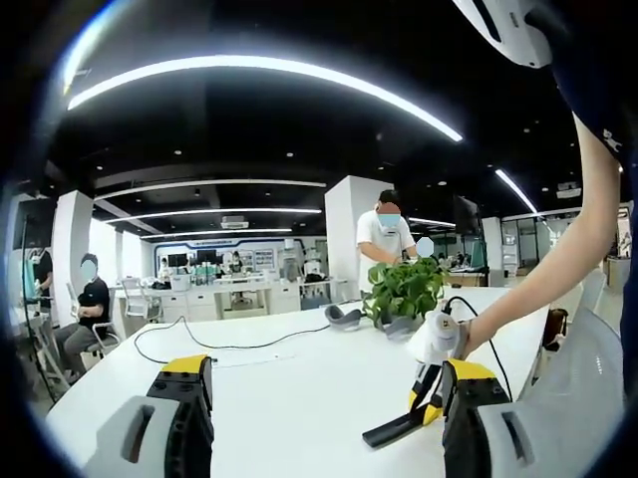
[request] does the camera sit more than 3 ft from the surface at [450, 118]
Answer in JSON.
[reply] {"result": true}
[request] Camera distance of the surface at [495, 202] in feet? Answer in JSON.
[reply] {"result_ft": 13.1}
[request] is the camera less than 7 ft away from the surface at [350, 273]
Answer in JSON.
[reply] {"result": false}
